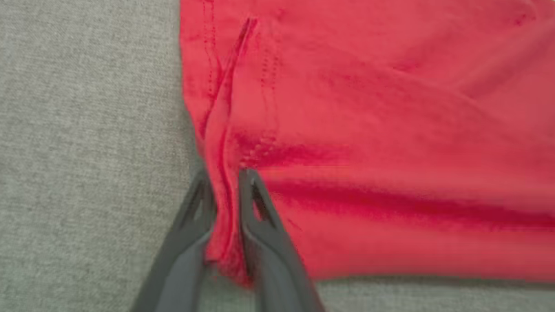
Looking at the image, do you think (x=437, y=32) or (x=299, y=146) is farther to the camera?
(x=437, y=32)

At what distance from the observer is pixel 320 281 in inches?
4.79

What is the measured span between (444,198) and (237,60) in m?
0.100

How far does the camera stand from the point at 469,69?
200mm

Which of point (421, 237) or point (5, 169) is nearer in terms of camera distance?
point (5, 169)

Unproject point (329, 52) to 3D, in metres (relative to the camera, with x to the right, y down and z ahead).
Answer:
(0.025, -0.050, 0.168)

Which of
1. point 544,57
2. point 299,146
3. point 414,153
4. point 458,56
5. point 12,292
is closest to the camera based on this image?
point 12,292

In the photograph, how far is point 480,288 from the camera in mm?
142

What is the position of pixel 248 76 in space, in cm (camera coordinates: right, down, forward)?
(-1.2, -3.4, 14.2)

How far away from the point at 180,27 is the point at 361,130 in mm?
94

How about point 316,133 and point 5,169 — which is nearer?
point 5,169

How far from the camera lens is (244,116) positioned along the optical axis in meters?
0.124

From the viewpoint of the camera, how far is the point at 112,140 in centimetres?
11.4

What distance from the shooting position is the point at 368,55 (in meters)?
0.183

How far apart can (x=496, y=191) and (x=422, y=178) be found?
0.031 m

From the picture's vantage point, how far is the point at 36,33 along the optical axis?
0.407 feet

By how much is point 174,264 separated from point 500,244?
138 mm

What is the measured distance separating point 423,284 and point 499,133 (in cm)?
8.9

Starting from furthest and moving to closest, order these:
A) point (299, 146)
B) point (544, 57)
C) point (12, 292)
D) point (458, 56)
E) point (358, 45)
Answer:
point (544, 57)
point (458, 56)
point (358, 45)
point (299, 146)
point (12, 292)

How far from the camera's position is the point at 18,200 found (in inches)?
3.68

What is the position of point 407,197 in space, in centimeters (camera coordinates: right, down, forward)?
(5.0, 1.6, 13.9)

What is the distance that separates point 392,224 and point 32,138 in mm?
136

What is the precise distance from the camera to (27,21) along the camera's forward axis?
4.96 inches
